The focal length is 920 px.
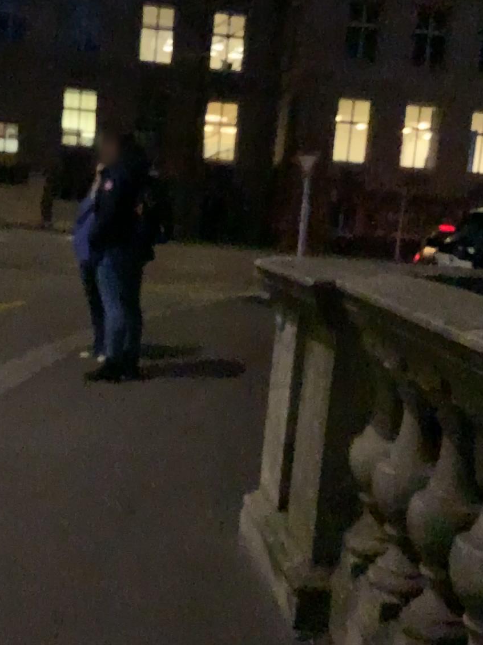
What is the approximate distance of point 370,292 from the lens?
7.54 feet

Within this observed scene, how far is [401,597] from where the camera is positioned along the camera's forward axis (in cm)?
234

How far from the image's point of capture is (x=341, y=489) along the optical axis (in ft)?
8.79

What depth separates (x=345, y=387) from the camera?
263 centimetres

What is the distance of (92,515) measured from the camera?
11.8 ft

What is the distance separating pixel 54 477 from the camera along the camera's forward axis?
4.05 meters

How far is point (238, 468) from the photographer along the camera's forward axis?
4396 mm

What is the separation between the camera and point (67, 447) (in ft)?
15.0

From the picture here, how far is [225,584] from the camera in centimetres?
306
